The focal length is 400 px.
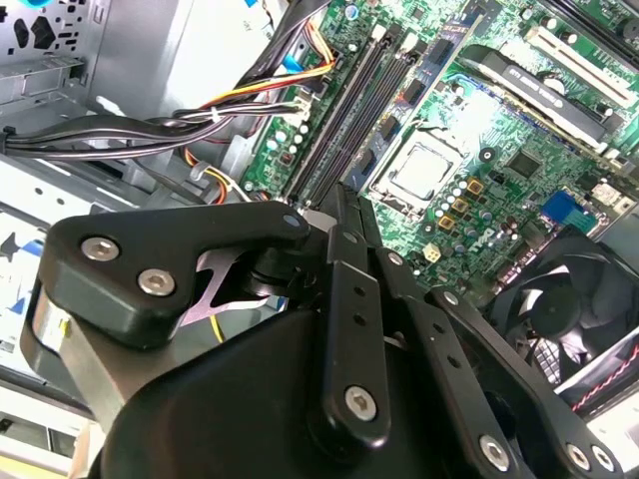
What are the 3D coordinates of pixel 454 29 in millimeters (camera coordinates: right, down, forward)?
(91, -139, 261)

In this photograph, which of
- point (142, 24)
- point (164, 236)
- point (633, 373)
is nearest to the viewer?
point (164, 236)

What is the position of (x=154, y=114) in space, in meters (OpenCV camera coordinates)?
(-0.133, -0.100, 0.318)

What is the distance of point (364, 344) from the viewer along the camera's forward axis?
0.076 m

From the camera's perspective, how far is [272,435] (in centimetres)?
6.0

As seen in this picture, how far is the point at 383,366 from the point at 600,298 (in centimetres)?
22.4

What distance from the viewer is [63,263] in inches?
2.70

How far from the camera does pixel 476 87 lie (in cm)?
27.8

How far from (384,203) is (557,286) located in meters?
0.137

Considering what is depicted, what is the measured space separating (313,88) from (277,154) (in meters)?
0.060

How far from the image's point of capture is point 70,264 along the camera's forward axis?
0.068 meters

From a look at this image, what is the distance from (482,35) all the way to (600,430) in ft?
0.822

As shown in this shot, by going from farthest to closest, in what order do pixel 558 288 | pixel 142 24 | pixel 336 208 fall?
pixel 142 24
pixel 558 288
pixel 336 208

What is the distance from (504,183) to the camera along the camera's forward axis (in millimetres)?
313

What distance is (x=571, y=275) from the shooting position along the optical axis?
0.258 m

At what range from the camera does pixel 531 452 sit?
0.082 m

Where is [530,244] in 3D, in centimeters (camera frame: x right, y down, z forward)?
(17.8, 0.7, 32.9)

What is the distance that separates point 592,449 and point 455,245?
26.9cm

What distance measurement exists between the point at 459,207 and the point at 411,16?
145mm

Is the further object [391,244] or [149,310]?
[391,244]

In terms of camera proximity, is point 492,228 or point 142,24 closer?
point 142,24

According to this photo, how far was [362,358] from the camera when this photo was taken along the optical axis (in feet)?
0.238

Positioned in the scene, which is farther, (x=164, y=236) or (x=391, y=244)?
(x=391, y=244)
